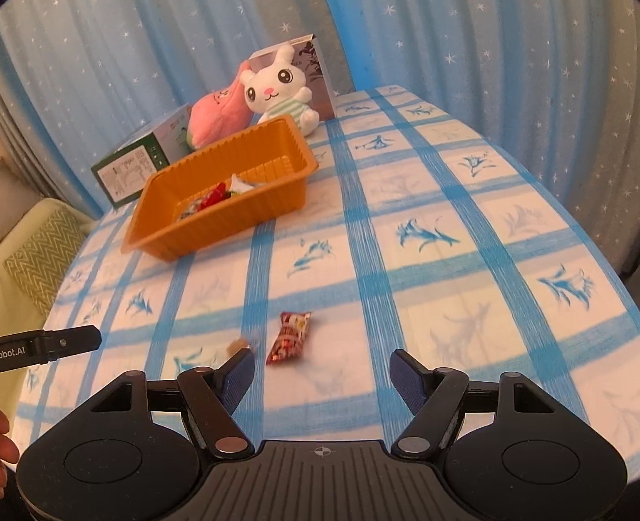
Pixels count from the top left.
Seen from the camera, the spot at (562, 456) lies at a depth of 3.9 centimetres.
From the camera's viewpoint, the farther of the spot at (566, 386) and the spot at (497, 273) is the spot at (497, 273).
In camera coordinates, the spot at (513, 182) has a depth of 32.4 centimetres.
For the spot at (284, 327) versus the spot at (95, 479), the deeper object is the spot at (284, 327).
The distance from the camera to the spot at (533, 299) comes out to 21.4 centimetres.
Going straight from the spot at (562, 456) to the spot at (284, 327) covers 22.8 centimetres.
